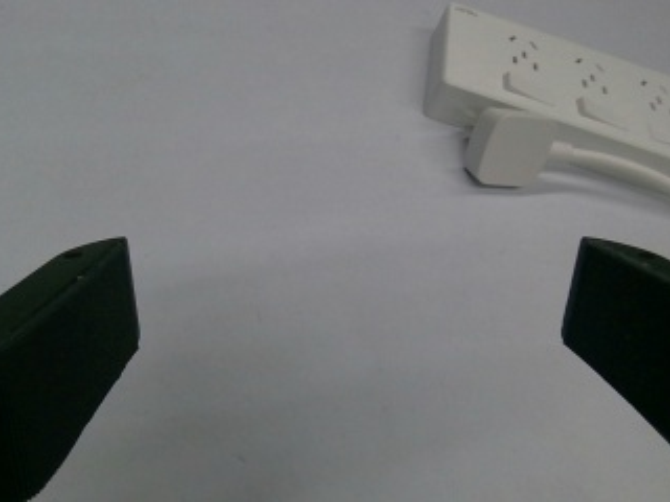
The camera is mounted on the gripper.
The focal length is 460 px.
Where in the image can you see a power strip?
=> (610, 95)
